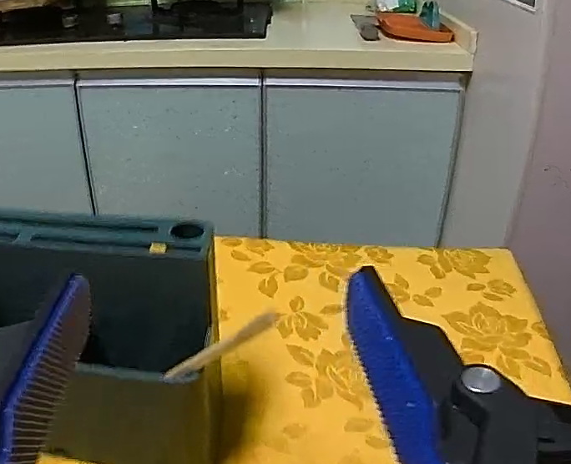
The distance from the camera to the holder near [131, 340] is 0.298 meters.
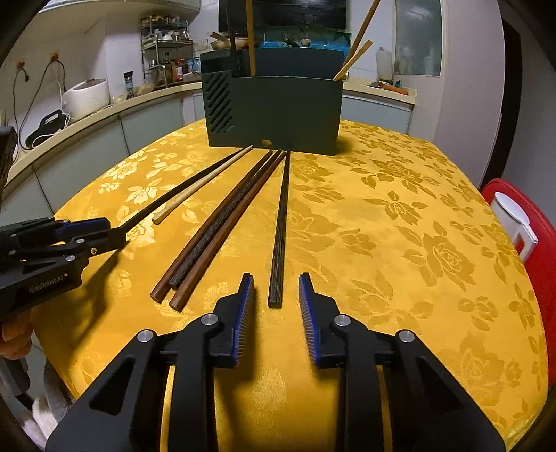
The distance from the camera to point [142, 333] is 0.064 meters.
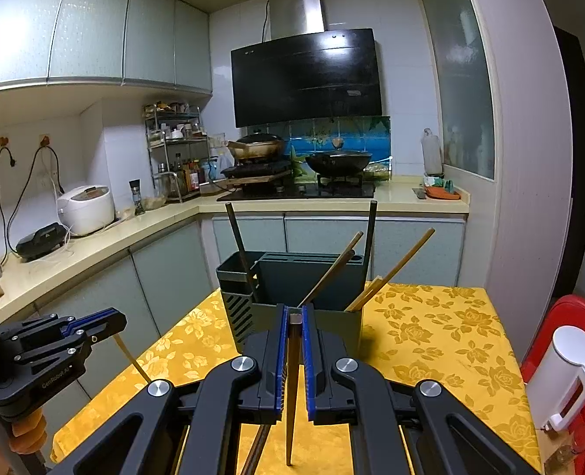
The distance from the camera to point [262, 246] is 1.197 meters.
